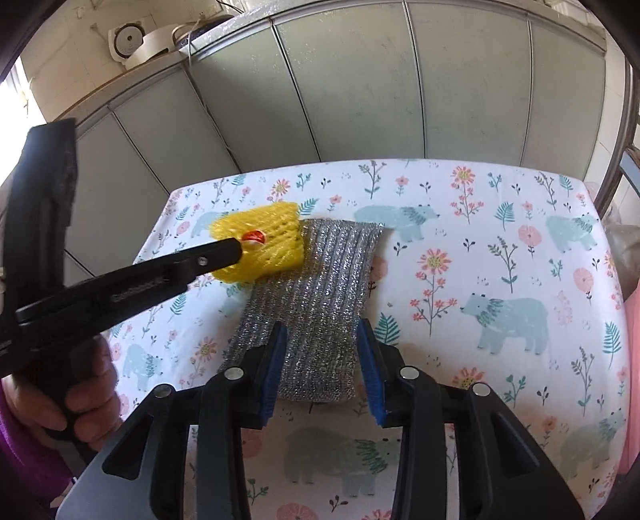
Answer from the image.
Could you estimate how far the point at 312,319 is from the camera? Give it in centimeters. 14.6
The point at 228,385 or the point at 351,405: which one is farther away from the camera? point at 351,405
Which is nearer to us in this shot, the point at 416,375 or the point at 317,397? point at 416,375
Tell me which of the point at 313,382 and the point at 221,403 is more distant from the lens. point at 313,382
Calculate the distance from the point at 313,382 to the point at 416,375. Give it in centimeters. 6.4
